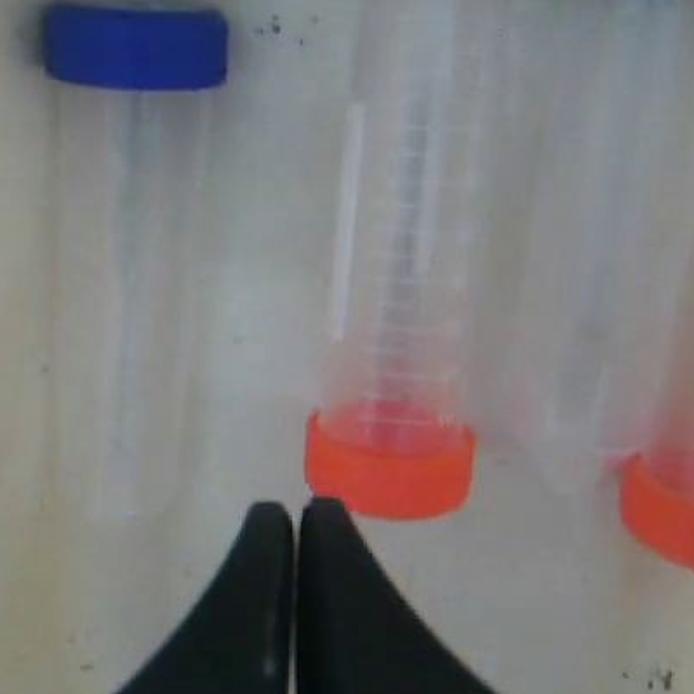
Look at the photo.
Prompt: In the image from the wrist camera, what shift lines the gripper up on the capped tubes at (397, 303), in centimetres? Number only. Use signs: + is right and down.
Response: [2.3, -1.3]

Prompt: How far to go forward till I'm level with the capped tubes at (397, 303), in centimetres? Number only.
Response: 7.8

